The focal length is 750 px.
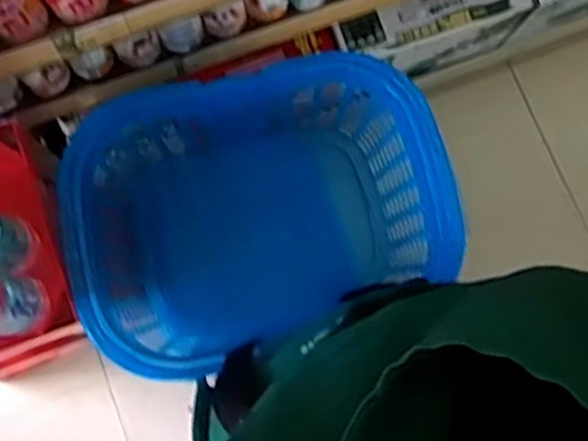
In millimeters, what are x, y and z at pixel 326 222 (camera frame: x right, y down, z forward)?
(45, 0, 1074)

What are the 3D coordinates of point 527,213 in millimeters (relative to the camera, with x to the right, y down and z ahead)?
(505, -20, 1663)

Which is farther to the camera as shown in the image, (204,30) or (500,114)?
(500,114)

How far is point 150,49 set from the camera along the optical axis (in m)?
0.948

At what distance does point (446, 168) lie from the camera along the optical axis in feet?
2.719

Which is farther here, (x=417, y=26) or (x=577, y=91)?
(x=577, y=91)

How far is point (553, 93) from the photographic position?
151.9 centimetres

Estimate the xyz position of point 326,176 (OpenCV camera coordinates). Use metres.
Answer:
(0.045, -0.065, 1.066)

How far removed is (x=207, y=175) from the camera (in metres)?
1.055

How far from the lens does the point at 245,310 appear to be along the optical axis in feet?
3.518

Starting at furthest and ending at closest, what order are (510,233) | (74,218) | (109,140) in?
(510,233) > (109,140) > (74,218)

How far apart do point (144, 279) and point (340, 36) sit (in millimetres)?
510

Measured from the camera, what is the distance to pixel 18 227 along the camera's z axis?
76.1 centimetres

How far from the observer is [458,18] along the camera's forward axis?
124.5 centimetres

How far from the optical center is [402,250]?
105.7cm

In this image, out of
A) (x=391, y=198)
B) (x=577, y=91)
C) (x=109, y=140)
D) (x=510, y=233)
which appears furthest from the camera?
(x=510, y=233)

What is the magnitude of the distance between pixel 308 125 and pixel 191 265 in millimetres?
255

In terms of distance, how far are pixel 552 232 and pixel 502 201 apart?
123 mm

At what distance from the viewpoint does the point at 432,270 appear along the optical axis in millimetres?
860

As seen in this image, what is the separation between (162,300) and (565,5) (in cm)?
81.4

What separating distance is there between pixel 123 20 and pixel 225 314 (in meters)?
0.446

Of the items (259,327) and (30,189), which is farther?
(259,327)

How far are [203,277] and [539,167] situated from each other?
0.860 m
